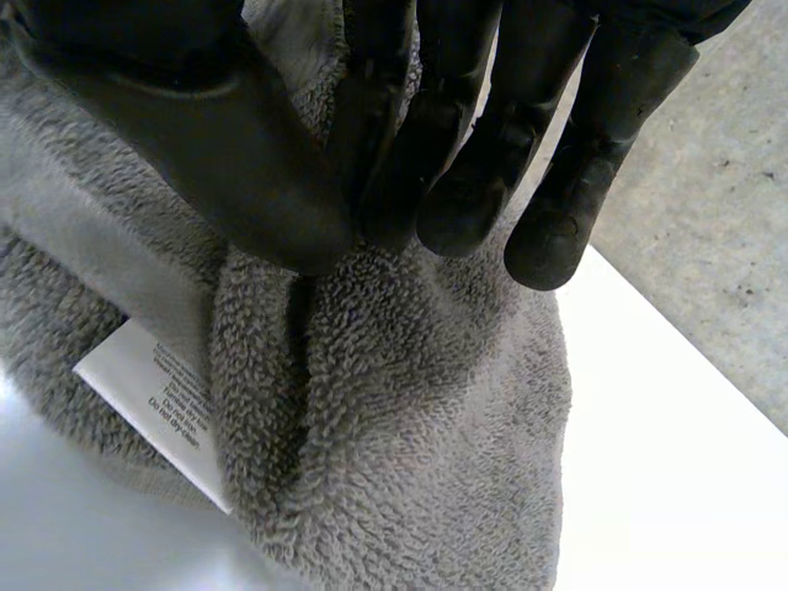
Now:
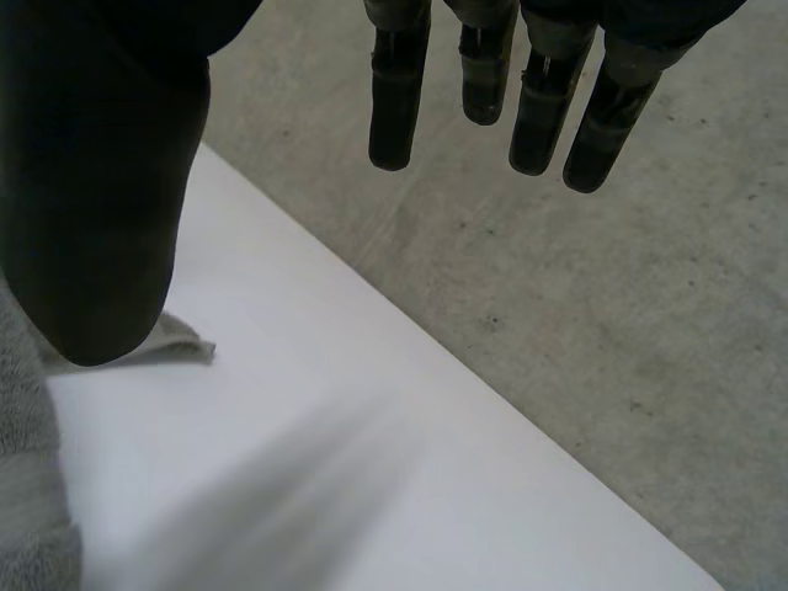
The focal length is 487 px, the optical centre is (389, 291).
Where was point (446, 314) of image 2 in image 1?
[675, 277]
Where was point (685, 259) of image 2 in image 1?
out of view
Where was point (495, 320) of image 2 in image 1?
[750, 292]
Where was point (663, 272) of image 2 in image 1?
out of view
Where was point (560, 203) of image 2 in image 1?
out of view
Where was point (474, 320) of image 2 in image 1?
[717, 289]
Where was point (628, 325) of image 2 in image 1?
out of view
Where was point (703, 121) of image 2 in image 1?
out of view
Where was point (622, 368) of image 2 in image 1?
out of view
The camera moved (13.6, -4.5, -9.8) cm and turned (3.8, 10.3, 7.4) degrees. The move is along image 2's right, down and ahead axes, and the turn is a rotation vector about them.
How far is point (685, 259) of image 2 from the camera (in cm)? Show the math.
Match in image 1: out of view, so can't triangulate
Estimated depth ≈ 55.1 cm
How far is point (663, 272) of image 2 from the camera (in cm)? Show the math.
Match in image 1: out of view, so can't triangulate
Estimated depth ≈ 56.3 cm
